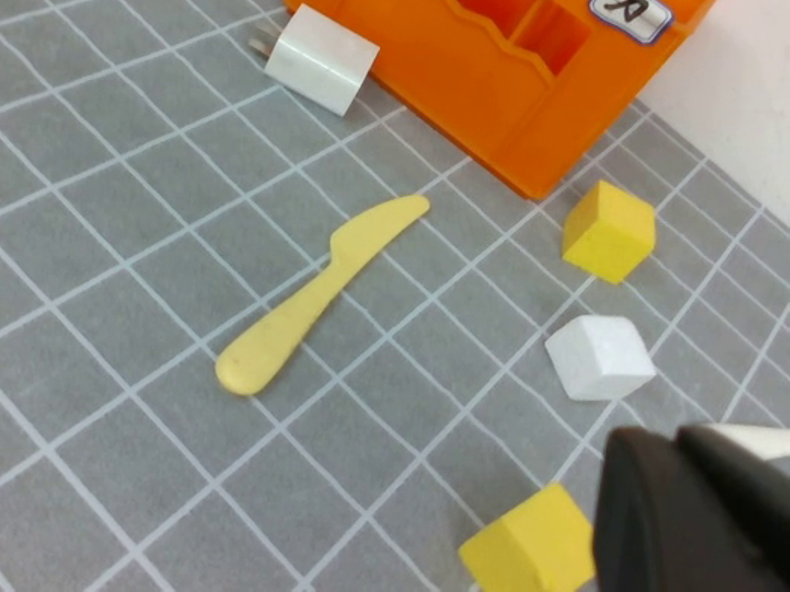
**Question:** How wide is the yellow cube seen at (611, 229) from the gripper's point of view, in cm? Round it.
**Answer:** Around 5 centimetres, I'd say.

